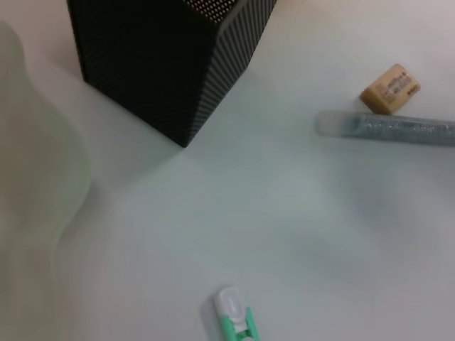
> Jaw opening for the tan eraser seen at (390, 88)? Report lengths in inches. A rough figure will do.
~1 in
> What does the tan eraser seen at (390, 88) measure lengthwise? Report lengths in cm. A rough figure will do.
~4 cm
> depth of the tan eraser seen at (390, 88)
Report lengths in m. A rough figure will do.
~0.28 m
